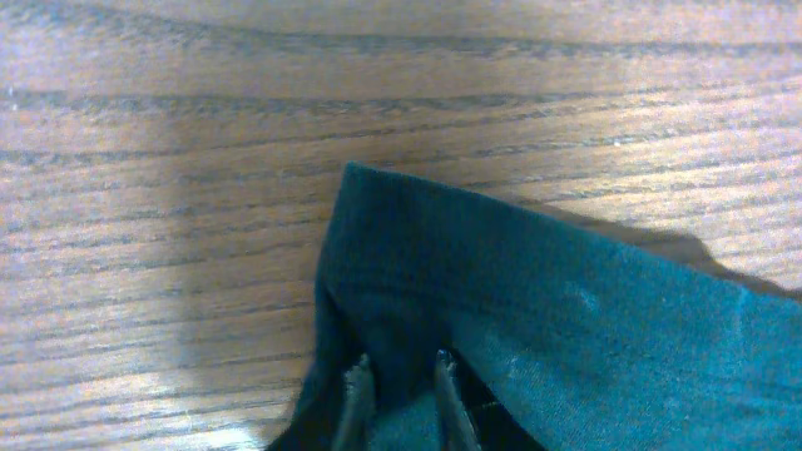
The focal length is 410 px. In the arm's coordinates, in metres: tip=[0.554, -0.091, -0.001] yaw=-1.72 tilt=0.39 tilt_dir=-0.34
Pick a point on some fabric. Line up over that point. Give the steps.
Fabric: at (630, 355)
Going straight down, the gripper lands at: (399, 369)
Error right in the picture ≈ 0.056 m
Error up in the picture ≈ 0.002 m
Picture right, in the arm's axes = (cos(yaw), sin(yaw)) = (cos(-1.72), sin(-1.72)) = (-0.149, -0.989)
Picture up, in the arm's axes = (-sin(yaw), cos(yaw)) = (0.989, -0.149)
Move = error right * picture right + error up * picture up = 0.056 * (-0.149, -0.989) + 0.002 * (0.989, -0.149) = (-0.006, -0.056) m
Goal = tip + move = (0.554, -0.091) + (-0.006, -0.056) = (0.548, -0.147) m
Length of the move = sqrt((-0.006)^2 + (-0.056)^2) = 0.056 m
Lined up to begin with (within 0.02 m)? 0.056 >= 0.02, so no
